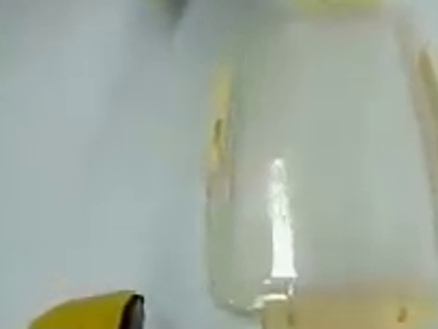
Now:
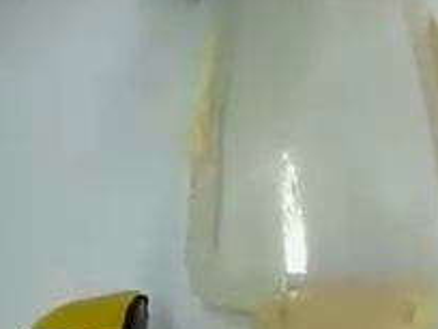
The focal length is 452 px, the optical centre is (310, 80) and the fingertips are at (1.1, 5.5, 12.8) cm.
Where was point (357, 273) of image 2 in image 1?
[354, 278]
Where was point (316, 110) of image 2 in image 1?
[312, 127]
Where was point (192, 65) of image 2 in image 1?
[190, 81]
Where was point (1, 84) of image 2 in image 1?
[14, 96]
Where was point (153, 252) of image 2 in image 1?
[157, 257]
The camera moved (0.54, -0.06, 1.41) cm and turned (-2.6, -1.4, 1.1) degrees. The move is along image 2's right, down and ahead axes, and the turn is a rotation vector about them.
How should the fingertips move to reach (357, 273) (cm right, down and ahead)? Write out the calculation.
In image 1: (354, 278)
Lens distortion: too large to triangulate
Depth by eye ≈ 15.8 cm
Right of the camera ≈ 1.7 cm
Down from the camera ≈ 7.2 cm
Offset = (right, down, depth) − fingertips = (1.7, 7.2, 15.8) − (1.1, 5.5, 12.8) = (0.6, 1.7, 3.0) cm
Between the fingers? no
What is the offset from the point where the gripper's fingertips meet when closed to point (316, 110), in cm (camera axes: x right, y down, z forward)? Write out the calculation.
In image 1: (312, 127)
Lens distortion: small
Corrected for the turn = (312, 127) rotated by (2.6, 1.4, -1.1) degrees = (324, 106)
Shift in x = 324 − 316 = 8 px, too small to triangulate
Depth by eye ≈ 20.4 cm
Right of the camera = (x − centre x) × depth / focal length = (316 − 310) × 20.4 / 452 = 0.3 cm
Down from the camera = (y − centre y) × depth / focal length = (110 − 80) × 20.4 / 452 = 1.4 cm
Offset = (right, down, depth) − fingertips = (0.3, 1.4, 20.4) − (1.1, 5.5, 12.8) = (-0.8, -4.1, 7.6) cm
Between the fingers? no
